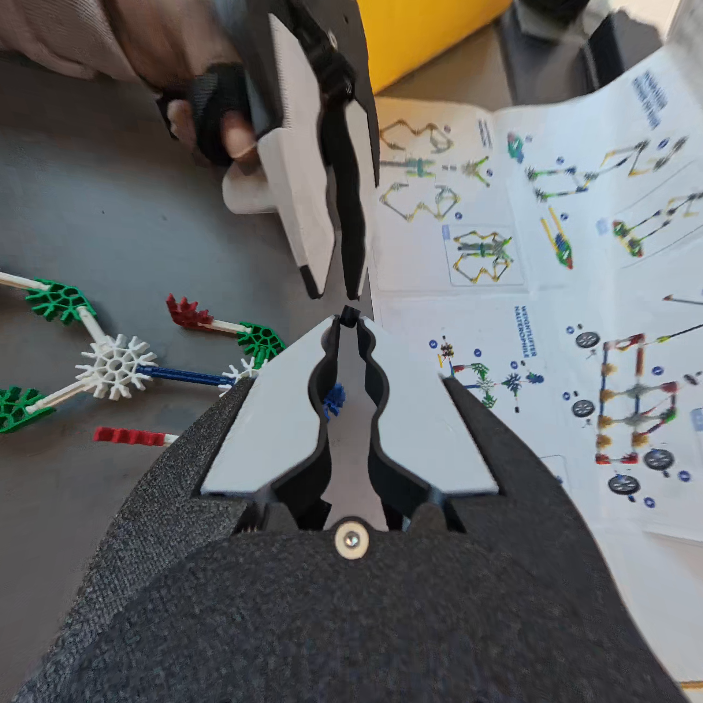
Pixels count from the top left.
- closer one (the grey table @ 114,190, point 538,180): The grey table @ 114,190
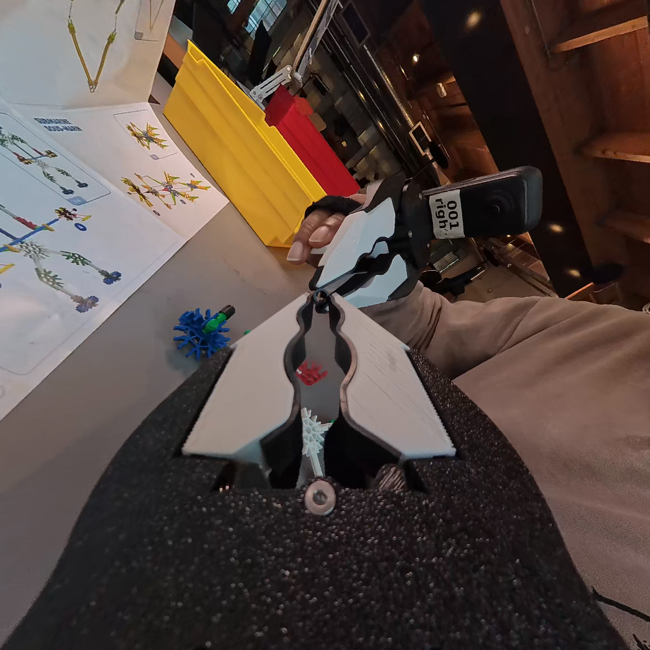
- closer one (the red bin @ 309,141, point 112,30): Point 112,30
